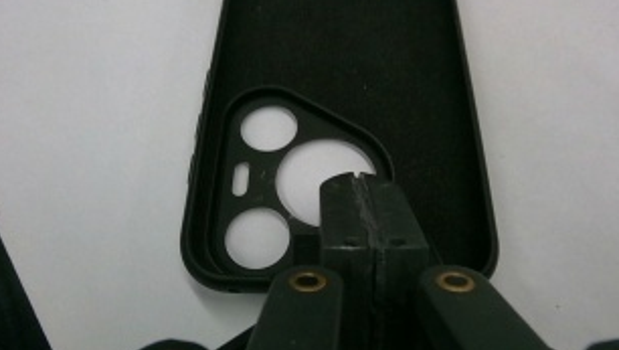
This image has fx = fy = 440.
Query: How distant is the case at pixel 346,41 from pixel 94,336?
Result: roughly 115mm
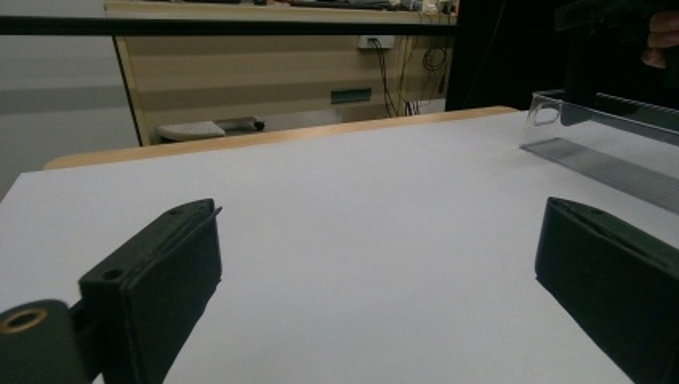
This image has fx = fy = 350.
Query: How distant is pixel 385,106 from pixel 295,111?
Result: roughly 475mm
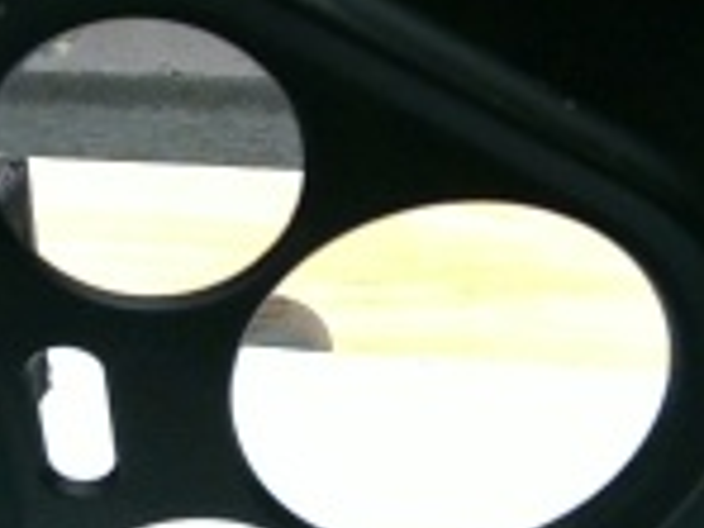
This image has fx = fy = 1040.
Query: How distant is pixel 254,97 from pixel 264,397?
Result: roughly 1214mm
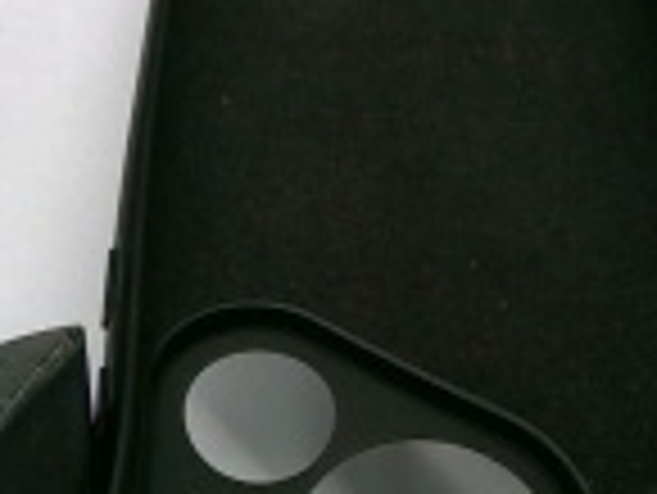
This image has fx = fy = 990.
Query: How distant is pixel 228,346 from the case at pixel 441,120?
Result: roughly 58mm
